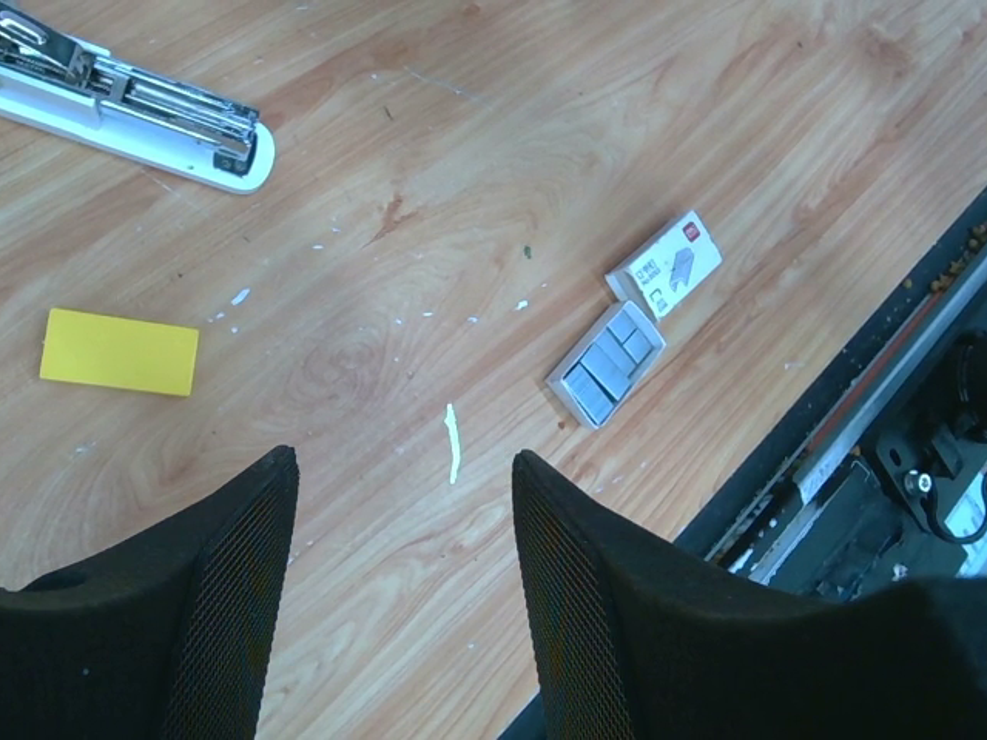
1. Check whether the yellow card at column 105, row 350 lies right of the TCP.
no
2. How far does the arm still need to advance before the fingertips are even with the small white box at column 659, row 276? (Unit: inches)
The small white box at column 659, row 276 is 6.2 inches ahead.
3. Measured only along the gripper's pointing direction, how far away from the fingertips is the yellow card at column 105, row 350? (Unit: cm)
Estimated 7.2 centimeters.
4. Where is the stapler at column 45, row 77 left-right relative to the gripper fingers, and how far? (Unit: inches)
4.7 inches to the left or so.
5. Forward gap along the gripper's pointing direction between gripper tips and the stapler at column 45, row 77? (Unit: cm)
About 12.9 centimeters, forward only.
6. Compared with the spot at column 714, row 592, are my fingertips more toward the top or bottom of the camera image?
The fingertips are nearer the top of the camera image than the spot at column 714, row 592.
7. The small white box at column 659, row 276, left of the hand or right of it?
I'd say right.
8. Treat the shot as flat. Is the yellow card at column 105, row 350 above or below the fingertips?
The yellow card at column 105, row 350 appears above the fingertips in the shot.
